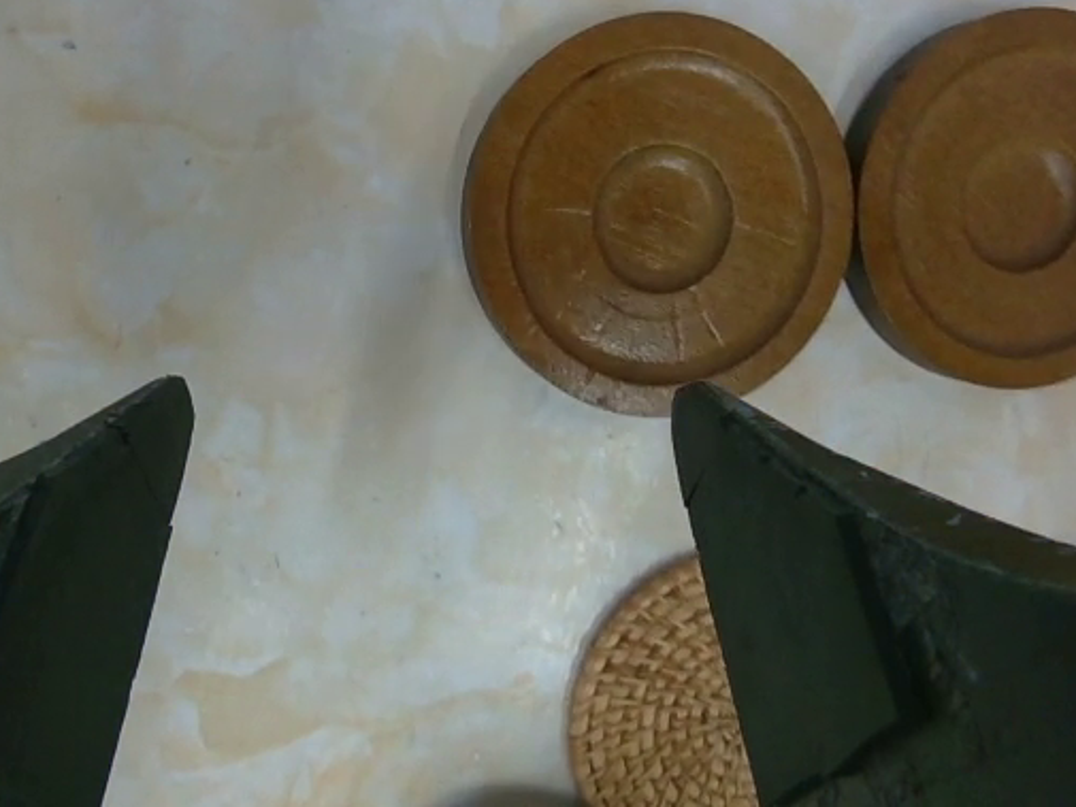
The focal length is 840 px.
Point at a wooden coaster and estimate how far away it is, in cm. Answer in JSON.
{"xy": [659, 190], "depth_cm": 22.8}
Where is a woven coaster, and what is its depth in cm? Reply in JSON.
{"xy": [655, 737], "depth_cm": 24.3}
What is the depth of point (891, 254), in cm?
23.2
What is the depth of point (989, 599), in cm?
6.5
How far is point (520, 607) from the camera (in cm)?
23.9
